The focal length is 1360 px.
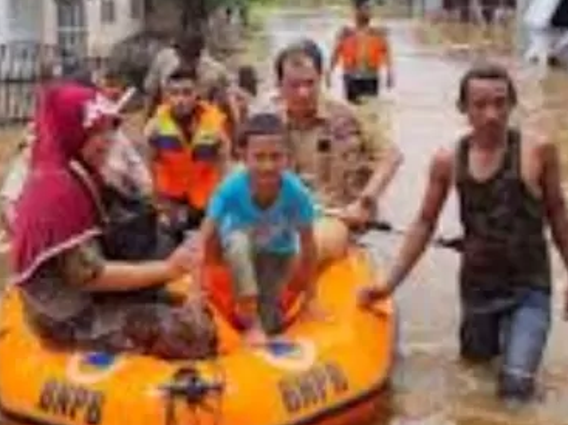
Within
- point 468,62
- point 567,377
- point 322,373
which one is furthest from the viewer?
point 468,62

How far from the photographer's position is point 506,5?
1590 inches

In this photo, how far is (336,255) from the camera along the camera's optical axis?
6.54m

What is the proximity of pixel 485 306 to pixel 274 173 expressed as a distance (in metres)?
1.29

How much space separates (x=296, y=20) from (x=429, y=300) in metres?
41.9

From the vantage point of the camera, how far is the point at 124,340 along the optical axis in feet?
18.0

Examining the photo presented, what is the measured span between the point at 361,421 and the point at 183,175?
89.6 inches

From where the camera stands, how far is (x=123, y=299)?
220 inches

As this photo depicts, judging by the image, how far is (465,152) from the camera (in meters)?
6.02

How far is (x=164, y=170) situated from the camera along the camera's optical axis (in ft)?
24.8

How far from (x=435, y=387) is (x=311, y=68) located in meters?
1.81

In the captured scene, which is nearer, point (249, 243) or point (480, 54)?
point (249, 243)

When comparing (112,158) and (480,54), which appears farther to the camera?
(480,54)

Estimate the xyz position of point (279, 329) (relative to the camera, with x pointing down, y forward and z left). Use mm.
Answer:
(510, 5899, 20)

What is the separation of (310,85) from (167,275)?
6.57ft

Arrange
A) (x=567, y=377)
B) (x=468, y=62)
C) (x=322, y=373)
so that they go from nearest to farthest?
1. (x=322, y=373)
2. (x=567, y=377)
3. (x=468, y=62)

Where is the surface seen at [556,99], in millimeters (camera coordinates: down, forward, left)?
(-1636, 19688, -3944)

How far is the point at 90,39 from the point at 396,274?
18.2 metres

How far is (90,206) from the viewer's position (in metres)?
5.26

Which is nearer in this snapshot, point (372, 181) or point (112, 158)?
point (112, 158)

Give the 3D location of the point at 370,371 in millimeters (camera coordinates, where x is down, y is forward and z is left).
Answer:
(665, 5673, -361)

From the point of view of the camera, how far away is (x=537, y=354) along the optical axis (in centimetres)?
601

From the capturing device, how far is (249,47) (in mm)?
31651
